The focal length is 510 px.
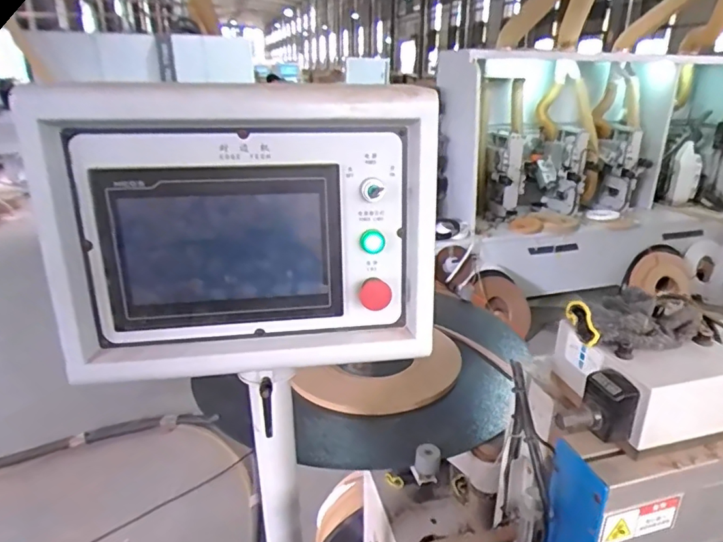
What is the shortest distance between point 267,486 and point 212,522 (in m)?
1.060

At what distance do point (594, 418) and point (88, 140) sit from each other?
0.597 metres

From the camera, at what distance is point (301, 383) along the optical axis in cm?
105.1

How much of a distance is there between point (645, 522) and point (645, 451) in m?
0.076

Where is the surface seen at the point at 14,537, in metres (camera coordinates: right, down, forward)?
(-1.041, 0.802, 1.591)

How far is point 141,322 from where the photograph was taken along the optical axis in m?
0.611

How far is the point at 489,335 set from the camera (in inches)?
55.72

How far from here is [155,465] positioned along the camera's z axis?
1.841 meters

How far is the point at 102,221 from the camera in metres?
0.619

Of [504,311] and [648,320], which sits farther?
[504,311]

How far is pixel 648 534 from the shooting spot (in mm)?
532

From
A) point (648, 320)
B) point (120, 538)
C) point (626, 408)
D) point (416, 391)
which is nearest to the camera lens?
point (626, 408)

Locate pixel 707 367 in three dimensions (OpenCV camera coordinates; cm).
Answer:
(38.4, 10.8, 54.5)

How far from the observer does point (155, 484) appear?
177.1 cm

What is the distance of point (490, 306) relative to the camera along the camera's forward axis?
2.711 m

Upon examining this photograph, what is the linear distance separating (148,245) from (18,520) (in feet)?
5.161

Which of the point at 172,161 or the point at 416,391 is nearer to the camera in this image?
the point at 172,161

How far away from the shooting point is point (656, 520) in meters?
0.526

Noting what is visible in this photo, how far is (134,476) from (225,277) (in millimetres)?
1505

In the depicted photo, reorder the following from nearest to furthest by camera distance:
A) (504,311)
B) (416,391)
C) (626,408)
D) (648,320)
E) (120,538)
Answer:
(626,408) → (648,320) → (416,391) → (120,538) → (504,311)

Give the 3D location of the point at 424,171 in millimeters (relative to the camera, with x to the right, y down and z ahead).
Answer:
(74, -117, 597)

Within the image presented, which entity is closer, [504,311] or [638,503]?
[638,503]

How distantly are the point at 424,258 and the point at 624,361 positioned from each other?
25.3 centimetres
